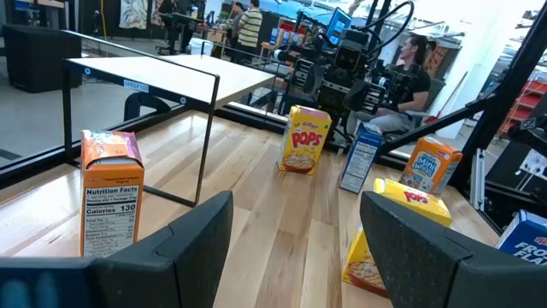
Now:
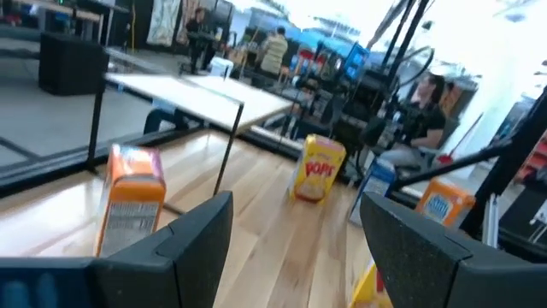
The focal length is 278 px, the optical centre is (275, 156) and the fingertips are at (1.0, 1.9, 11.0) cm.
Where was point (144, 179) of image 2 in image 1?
[119, 161]
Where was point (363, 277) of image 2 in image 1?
[356, 239]
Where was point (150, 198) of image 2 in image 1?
[129, 181]
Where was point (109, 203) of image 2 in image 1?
[85, 189]
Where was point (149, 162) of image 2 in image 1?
[123, 144]
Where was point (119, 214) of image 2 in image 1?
[97, 200]
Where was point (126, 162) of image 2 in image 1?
[98, 146]
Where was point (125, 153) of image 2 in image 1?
[96, 137]
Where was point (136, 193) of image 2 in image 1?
[112, 177]
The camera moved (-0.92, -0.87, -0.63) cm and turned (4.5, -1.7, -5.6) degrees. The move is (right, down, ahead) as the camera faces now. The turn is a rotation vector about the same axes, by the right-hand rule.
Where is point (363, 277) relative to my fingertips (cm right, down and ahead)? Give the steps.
In image 1: (356, 239)
Lens distortion: small
With the camera's turn undone = (356, 239) rotated by (-4.5, 1.7, 5.6) degrees = (358, 273)
Disparity in x = 358 - 363 = -5 px, too small to triangulate
Estimated depth ≈ 30.6 cm
Right of the camera = (x - centre x) · depth / focal length = (363 - 275) · 30.6 / 278 = 9.7 cm
Down from the camera = (y - centre y) · depth / focal length = (277 - 156) · 30.6 / 278 = 13.3 cm
Offset = (right, down, depth) - fingertips = (9.7, 13.3, 30.6) - (1.0, 1.9, 11.0) = (8.7, 11.4, 19.6) cm
Between the fingers? no
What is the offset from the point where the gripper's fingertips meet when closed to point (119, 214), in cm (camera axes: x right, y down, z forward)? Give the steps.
In image 1: (97, 200)
Lens distortion: small
With the camera's turn undone = (97, 200) rotated by (-4.5, 1.7, 5.6) degrees = (102, 204)
Disparity in x = 102 - 119 = -17 px
Pixels from centre = 102 - 275 = -173 px
Depth = (focal length · move right - pixels from centre · move ahead) / disparity = (278 · (-0.92) - (-173) · (-0.63)) / (-17) = (-255.76 - 108.99) / (-17) = -364.75 / (-17) = 21.5 cm
Right of the camera = (x - centre x) · depth / focal length = (119 - 275) · 21.5 / 278 = -12.1 cm
Down from the camera = (y - centre y) · depth / focal length = (214 - 156) · 21.5 / 278 = 4.5 cm
Offset = (right, down, depth) - fingertips = (-12.1, 4.5, 21.5) - (1.0, 1.9, 11.0) = (-13.1, 2.6, 10.5) cm
Between the fingers? no
